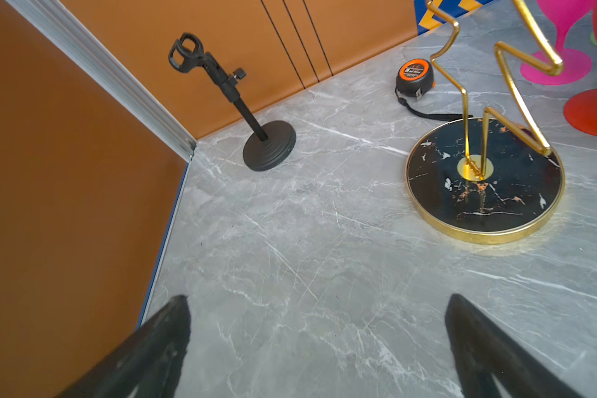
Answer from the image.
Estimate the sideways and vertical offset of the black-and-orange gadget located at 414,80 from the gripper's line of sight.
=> 149 millimetres to the right and 9 millimetres up
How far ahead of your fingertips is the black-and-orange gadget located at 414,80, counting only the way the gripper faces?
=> 358 millimetres
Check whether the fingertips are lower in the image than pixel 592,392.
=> no
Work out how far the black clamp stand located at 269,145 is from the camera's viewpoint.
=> 482 millimetres
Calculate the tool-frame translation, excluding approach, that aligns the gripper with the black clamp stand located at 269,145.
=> 93 millimetres to the left and 105 millimetres down
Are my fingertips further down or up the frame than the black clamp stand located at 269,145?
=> down
